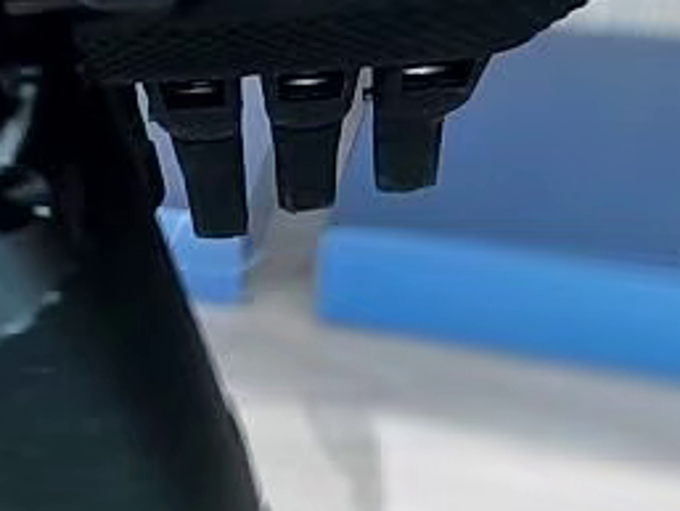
How far back from the lens is pixel (321, 374)? Roughly is fine.
=> It's roughly 275 mm from the lens.
Which would the camera see as farther away: pixel (284, 414) or pixel (25, 499)?
=> Pixel (284, 414) is further away.
Could you estimate how far pixel (144, 1) is from the camera? Roughly is fine.
=> 62 mm from the camera.
Pixel (601, 329) or pixel (30, 221), which one's closer?
=> The nearer one is pixel (30, 221).
what is distance of pixel (22, 157) to the camera
Roughly is fine.
=> Around 60 mm.
Compute the norm of the vector from pixel (321, 374) to pixel (30, 221). Roughly is fine.
=> Roughly 219 mm.
